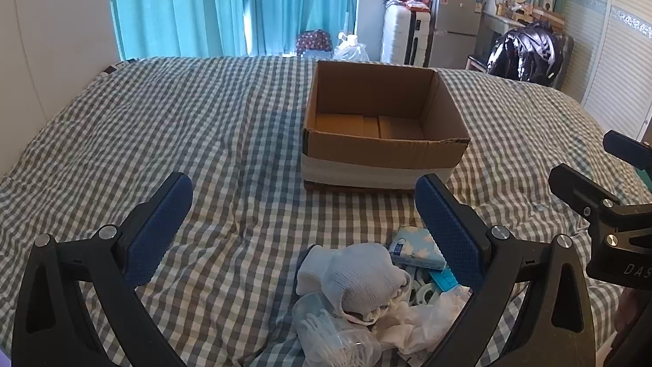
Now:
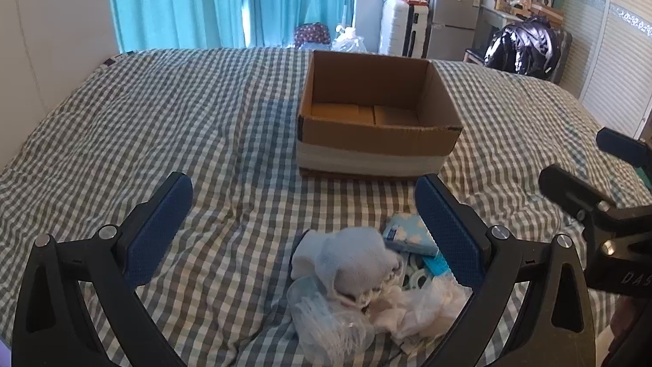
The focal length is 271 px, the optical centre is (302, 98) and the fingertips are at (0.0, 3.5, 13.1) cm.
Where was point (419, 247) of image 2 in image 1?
[426, 261]
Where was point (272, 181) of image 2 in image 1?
[276, 194]
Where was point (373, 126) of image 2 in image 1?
[380, 139]
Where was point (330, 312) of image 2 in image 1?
[337, 330]
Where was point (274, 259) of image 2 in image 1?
[278, 274]
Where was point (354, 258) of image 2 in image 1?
[361, 276]
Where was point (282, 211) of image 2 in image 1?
[286, 225]
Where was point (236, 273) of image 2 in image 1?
[240, 289]
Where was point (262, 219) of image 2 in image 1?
[266, 234]
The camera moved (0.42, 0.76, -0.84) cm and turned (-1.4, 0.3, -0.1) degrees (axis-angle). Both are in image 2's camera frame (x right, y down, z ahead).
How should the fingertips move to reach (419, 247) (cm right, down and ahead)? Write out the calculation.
Same point in image 1: (426, 261)
Lens distortion: too large to triangulate
Depth by eye: about 25.6 cm
Right of the camera: about 13.4 cm
Down from the camera: about 17.1 cm
Offset = (right, down, depth) - fingertips = (13.4, 17.1, 25.6) - (0.0, 3.5, 13.1) = (13.4, 13.6, 12.5) cm
If I closed now, would that point be between the fingertips? no
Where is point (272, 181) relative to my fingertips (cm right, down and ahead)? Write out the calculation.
Same point in image 1: (276, 194)
Lens distortion: small
Without the rotation = (276, 194) rotated by (1.4, -0.3, 0.1) degrees = (275, 187)
Shift in y = 187 - 181 = 6 px, too small to triangulate
Depth by eye: about 37.6 cm
Right of the camera: about -4.3 cm
Down from the camera: about 12.0 cm
Offset = (right, down, depth) - fingertips = (-4.3, 12.0, 37.6) - (0.0, 3.5, 13.1) = (-4.3, 8.5, 24.5) cm
If I closed now, would that point be between the fingertips? no
